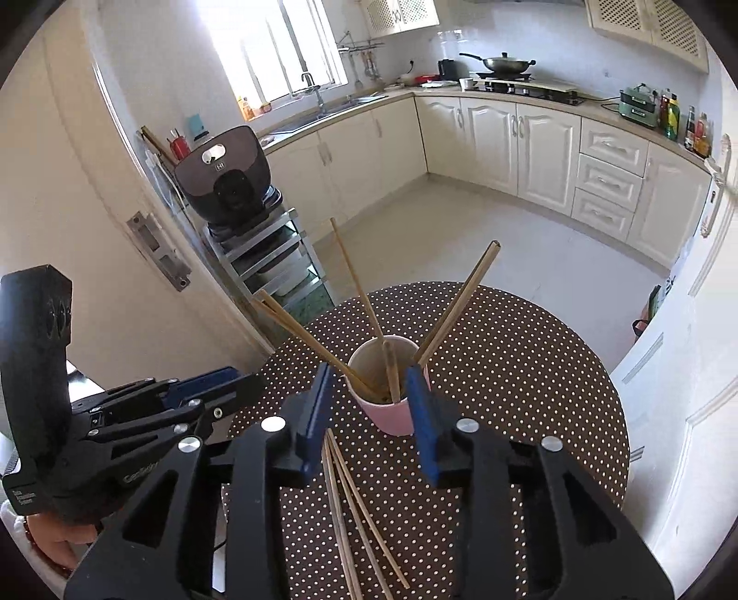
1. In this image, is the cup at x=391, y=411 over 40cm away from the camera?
No
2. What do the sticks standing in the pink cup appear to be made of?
They appear to be made of wood or bamboo.
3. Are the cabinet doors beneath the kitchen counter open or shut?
They are shut.
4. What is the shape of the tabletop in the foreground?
Round
